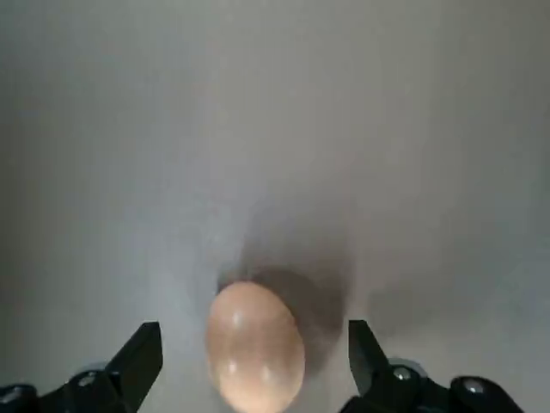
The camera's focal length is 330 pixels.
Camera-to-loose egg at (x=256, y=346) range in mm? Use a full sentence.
The z-distance from the camera to the loose egg at (x=256, y=346) is 135 millimeters.
